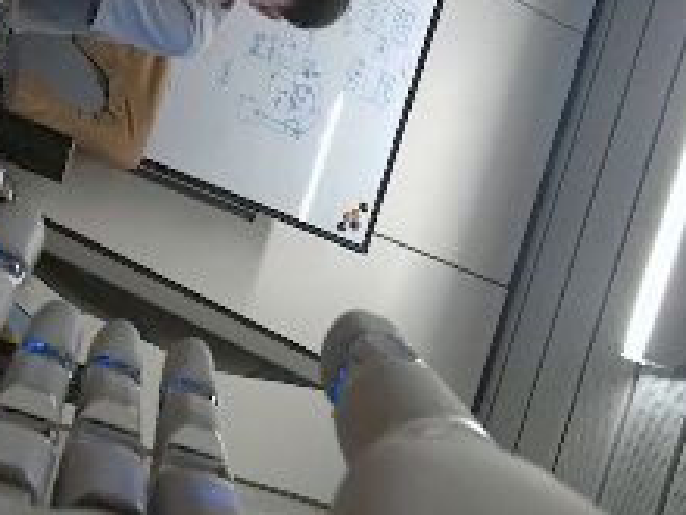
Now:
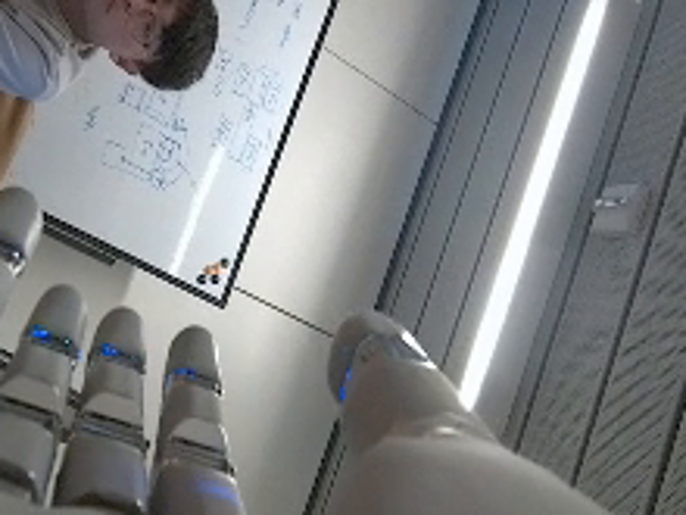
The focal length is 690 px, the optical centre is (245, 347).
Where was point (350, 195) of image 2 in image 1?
[490, 126]
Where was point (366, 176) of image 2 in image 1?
[507, 103]
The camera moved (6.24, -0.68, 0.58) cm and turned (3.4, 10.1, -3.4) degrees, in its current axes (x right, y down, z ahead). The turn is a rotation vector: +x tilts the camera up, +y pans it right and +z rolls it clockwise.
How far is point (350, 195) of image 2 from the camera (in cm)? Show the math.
Same point in image 1: (490, 126)
Lens distortion: small, but non-square pixels can throw off triangulation
Estimated depth: about 245.8 cm
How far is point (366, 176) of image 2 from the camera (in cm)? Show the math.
Same point in image 1: (507, 103)
Lens distortion: small, but non-square pixels can throw off triangulation
Estimated depth: about 247.6 cm
